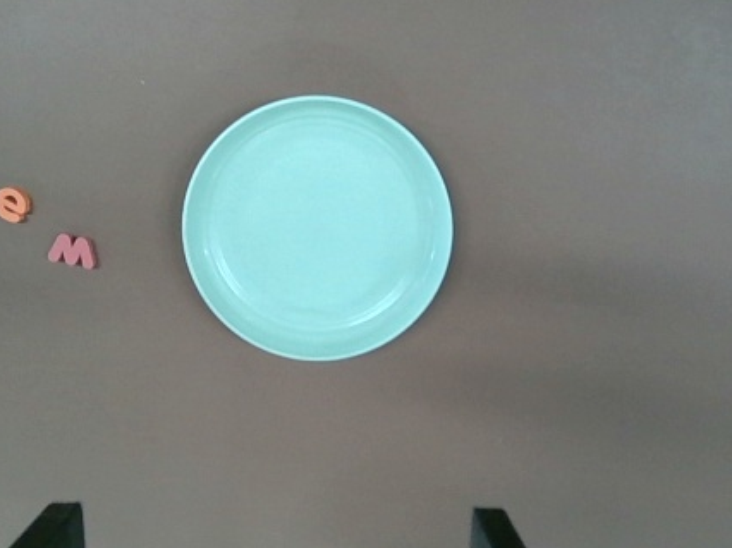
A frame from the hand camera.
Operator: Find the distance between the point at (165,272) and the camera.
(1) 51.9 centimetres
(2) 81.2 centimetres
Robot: (1)
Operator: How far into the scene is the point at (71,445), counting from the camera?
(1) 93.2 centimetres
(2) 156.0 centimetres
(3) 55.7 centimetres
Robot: (3)
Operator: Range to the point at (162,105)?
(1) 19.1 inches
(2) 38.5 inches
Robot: (1)
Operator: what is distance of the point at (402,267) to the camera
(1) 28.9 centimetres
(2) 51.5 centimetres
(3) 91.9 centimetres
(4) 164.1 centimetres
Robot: (2)
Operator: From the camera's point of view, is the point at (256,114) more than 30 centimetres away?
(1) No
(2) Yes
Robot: (2)
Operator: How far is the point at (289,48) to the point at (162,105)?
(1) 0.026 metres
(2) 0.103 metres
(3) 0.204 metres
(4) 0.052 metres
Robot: (2)
